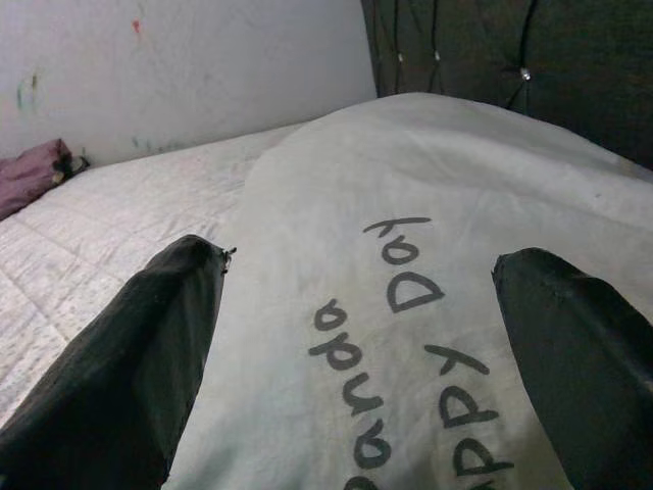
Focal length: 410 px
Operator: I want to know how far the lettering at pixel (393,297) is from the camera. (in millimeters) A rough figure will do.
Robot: Roughly 182 mm.
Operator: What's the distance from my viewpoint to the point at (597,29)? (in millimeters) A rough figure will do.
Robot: Roughly 293 mm.
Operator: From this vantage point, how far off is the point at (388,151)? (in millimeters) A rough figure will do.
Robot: Roughly 297 mm.
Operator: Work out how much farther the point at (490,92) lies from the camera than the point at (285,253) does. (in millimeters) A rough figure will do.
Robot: Roughly 253 mm.
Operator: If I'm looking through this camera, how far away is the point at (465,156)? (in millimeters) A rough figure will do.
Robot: Roughly 252 mm.
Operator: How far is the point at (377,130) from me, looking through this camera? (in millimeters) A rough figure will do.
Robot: Roughly 345 mm.
